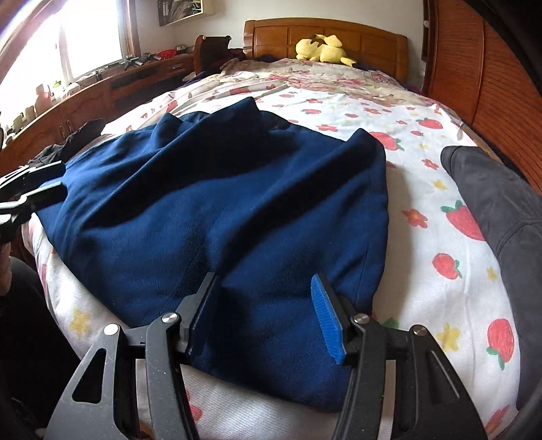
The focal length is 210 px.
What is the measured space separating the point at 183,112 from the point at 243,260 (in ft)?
1.72

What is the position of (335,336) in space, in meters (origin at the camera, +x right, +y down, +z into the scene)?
(0.027, 0.042, 0.069)

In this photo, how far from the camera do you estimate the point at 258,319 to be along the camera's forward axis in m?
0.11

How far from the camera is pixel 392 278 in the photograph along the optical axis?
0.447 ft

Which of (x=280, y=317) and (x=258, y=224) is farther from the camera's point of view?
(x=258, y=224)

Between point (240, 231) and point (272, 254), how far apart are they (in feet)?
0.09

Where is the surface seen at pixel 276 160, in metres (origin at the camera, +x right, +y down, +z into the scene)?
(0.011, -0.073, 0.222)

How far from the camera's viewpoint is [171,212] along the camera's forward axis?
16.4 centimetres

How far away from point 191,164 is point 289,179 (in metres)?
0.10

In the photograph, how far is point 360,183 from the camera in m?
0.18

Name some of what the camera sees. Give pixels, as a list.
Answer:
- dark grey garment [501, 203]
- desk [102, 88]

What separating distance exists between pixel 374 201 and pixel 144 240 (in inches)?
7.79

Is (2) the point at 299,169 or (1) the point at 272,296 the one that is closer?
(1) the point at 272,296

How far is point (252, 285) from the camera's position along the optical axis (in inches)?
4.94

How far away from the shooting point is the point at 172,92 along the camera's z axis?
723 mm

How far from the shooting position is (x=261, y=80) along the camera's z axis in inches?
31.45

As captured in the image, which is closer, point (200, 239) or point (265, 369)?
point (265, 369)

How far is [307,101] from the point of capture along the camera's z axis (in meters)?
0.49
